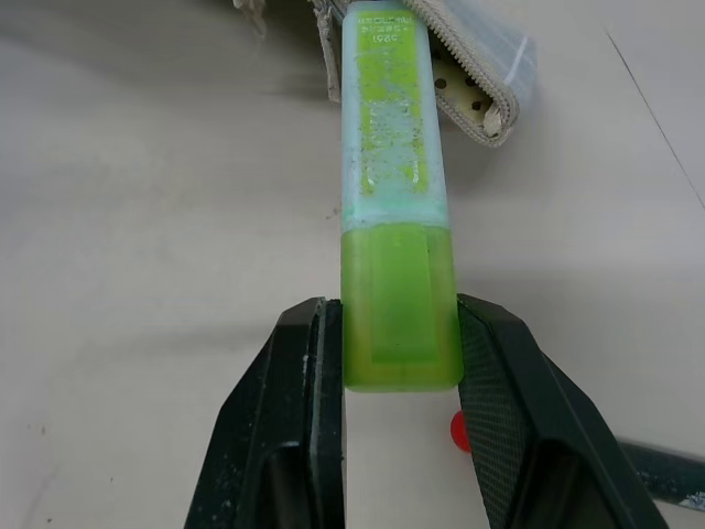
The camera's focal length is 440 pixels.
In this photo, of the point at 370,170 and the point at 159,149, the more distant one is the point at 159,149.
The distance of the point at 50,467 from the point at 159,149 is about 131 millimeters.
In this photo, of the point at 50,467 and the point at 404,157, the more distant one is the point at 50,467.
